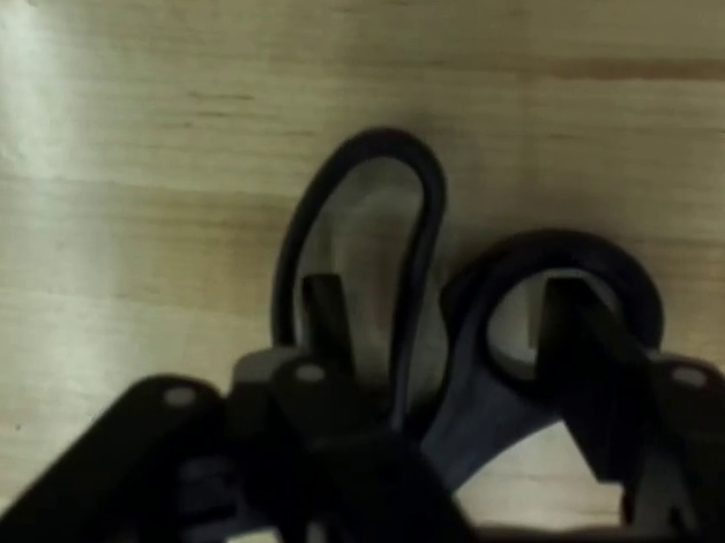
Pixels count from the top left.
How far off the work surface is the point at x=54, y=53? Around 0.000 m
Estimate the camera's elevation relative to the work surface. Around 0.174 m
